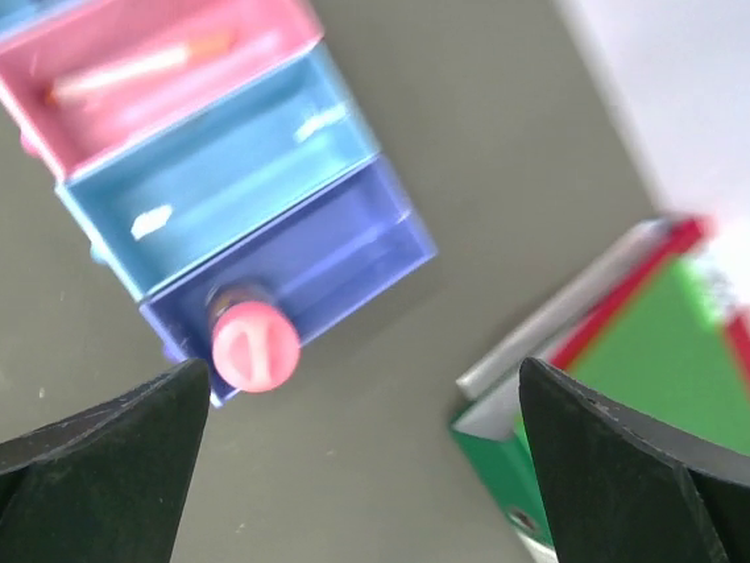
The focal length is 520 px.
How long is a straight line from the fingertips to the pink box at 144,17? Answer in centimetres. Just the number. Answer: 29.1
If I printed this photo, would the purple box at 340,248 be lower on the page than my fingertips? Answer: no
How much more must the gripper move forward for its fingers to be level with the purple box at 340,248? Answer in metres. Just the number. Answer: 0.203
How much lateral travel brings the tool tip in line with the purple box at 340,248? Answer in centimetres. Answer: 2.3 left
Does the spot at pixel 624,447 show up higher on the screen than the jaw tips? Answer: no
